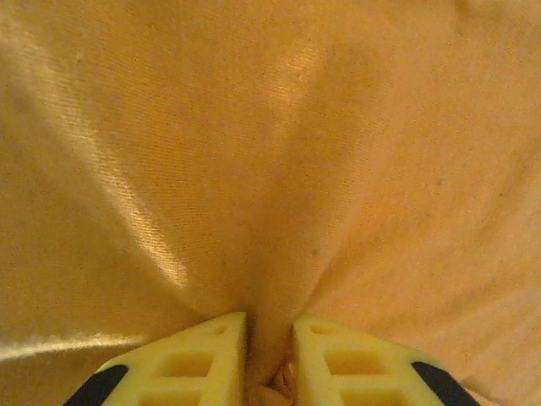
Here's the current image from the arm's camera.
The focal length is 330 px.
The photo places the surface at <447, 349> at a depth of 12.5 centimetres.
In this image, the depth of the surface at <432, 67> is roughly 8.2 centimetres.
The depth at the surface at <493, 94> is 9.2 centimetres.
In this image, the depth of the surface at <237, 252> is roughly 8.0 centimetres.
